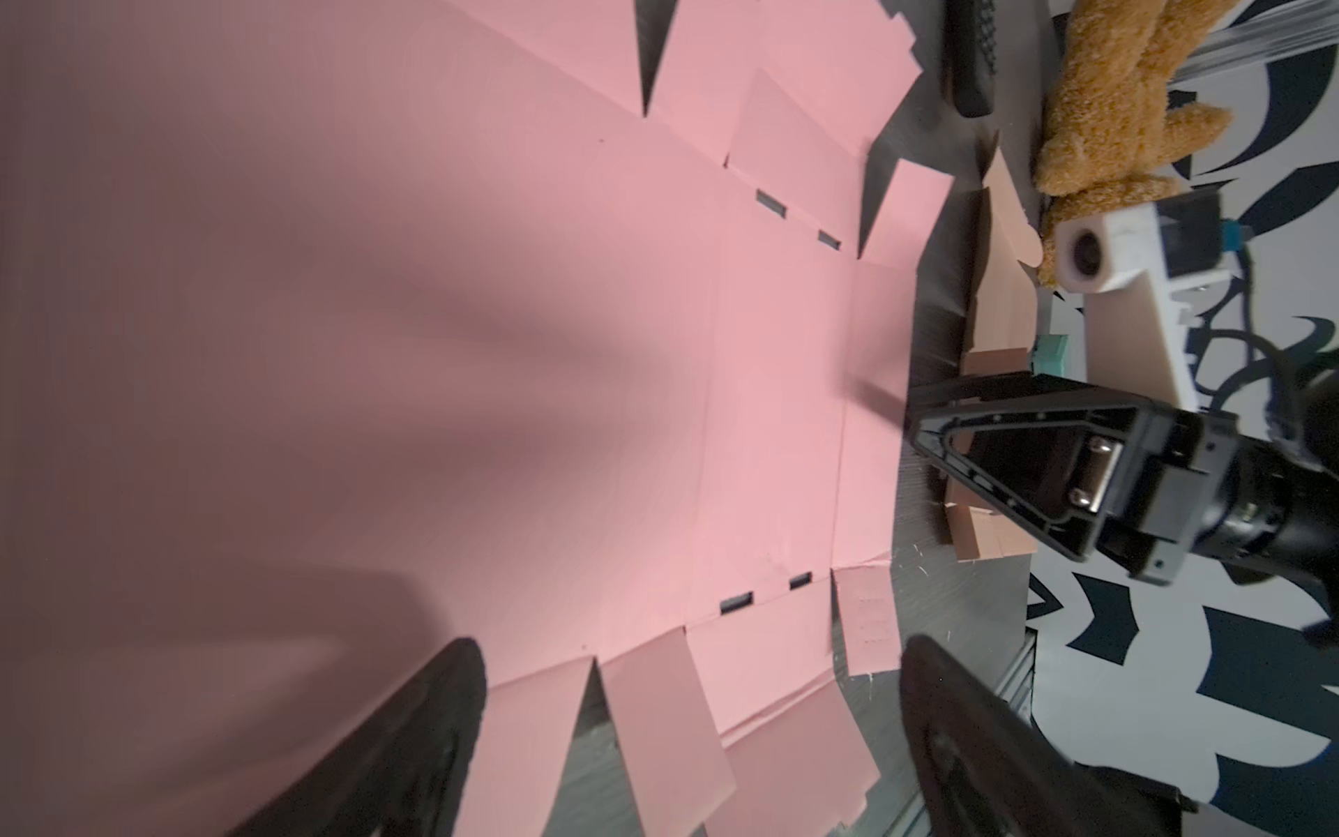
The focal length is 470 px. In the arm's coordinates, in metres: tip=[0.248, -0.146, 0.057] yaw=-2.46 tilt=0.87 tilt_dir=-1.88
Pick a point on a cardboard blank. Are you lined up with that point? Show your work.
Cardboard blank: at (681, 777)
Going straight down, the gripper lands at: (562, 596)
Offset right in the image ≈ 0.029 m
Offset up in the image ≈ -0.055 m
Image right, in the arm's axes = (cos(yaw), sin(yaw)) = (cos(-2.46), sin(-2.46)) = (-0.777, -0.630)
Image up, in the arm's axes = (-sin(yaw), cos(yaw)) = (0.630, -0.777)
Move = offset right · image right + offset up · image up = 0.029 · (-0.777, -0.630) + (-0.055) · (0.630, -0.777) = (-0.057, 0.024) m
Goal = tip + move = (0.248, -0.146) + (-0.057, 0.024) = (0.191, -0.122) m
Distance to move = √((-0.057)² + 0.024²) = 0.062 m
Lined up (within 0.02 m)? 0.062 ≥ 0.02, so no
